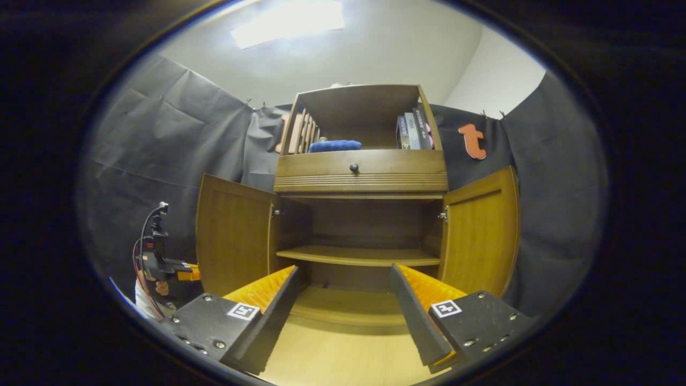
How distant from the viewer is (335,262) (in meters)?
0.495

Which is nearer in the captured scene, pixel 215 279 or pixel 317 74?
pixel 215 279

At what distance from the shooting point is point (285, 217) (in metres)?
0.625

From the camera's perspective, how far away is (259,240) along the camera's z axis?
471 mm

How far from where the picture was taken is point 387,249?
713 millimetres

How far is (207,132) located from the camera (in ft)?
1.967

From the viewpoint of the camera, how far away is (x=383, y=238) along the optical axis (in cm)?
80.8

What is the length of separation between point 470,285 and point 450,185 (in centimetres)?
72.3

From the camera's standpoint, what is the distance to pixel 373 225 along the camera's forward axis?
2.729 ft

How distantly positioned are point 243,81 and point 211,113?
1.646 m

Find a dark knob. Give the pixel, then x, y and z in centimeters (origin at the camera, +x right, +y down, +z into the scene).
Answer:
(353, 168), at (2.9, -9.7, 49.8)

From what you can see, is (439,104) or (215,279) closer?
(215,279)

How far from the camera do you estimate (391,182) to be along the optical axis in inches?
18.98

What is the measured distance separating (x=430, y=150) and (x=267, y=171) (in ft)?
2.860

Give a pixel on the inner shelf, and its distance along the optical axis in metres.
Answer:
(356, 255), 0.580 metres

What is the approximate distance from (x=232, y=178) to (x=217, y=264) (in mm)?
620

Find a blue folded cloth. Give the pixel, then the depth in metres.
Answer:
(335,145), 0.574 metres

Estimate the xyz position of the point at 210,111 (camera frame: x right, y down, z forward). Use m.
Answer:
(-0.693, -0.505, 0.588)

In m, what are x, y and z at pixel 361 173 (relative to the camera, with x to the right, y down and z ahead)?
(0.052, -0.080, 0.507)

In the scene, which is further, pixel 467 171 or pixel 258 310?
pixel 467 171
